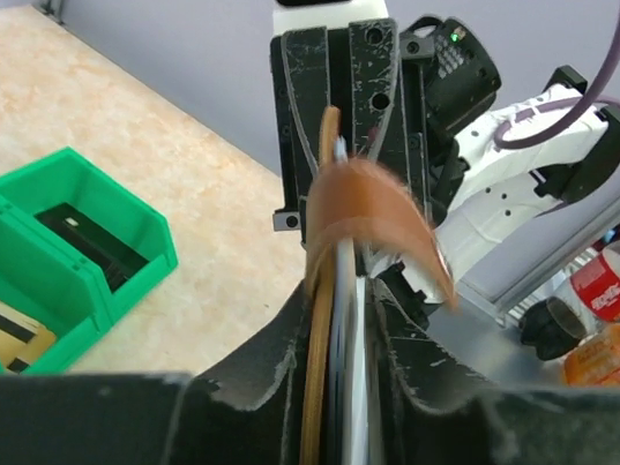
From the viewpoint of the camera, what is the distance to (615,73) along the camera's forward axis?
2.353 ft

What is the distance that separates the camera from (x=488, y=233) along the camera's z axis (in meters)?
0.558

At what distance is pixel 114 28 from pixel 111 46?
0.113ft

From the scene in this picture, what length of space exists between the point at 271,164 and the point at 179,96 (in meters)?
0.210

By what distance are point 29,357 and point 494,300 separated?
0.800m

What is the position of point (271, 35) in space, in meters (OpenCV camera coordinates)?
(-0.062, -0.329, 0.828)

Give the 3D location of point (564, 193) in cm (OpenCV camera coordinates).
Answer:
(26.8, -4.1, 50.7)

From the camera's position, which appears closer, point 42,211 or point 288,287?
point 42,211

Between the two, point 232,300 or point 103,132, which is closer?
point 232,300

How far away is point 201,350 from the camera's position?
0.592m

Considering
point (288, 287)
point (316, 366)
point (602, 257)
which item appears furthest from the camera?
point (602, 257)

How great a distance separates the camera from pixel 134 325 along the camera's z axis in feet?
1.868

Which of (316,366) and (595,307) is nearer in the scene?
(316,366)

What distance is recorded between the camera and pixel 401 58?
0.233 meters

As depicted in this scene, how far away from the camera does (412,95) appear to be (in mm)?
244

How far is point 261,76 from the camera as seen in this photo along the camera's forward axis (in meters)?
0.865

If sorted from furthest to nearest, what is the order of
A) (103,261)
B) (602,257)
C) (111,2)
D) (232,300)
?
(111,2)
(602,257)
(232,300)
(103,261)

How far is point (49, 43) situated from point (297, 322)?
90.7 cm

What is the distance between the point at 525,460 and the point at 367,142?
0.578 feet

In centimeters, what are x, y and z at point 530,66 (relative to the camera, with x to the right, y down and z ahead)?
(34.2, -25.7, 74.4)

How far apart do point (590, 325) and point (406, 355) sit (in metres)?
0.956

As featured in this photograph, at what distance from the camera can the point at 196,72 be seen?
898 mm

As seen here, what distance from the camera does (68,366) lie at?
483mm
